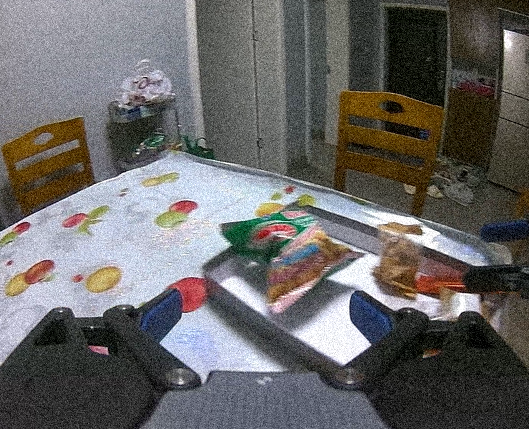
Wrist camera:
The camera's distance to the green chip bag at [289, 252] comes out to 0.26m.
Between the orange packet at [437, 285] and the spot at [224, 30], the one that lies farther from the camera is the spot at [224, 30].
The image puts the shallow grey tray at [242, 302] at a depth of 0.25m.
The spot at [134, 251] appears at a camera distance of 0.39m.
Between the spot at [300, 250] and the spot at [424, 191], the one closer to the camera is the spot at [300, 250].
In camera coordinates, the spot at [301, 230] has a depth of 0.28m.
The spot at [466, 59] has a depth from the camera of 2.30m.
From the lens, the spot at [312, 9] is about 2.50m away.
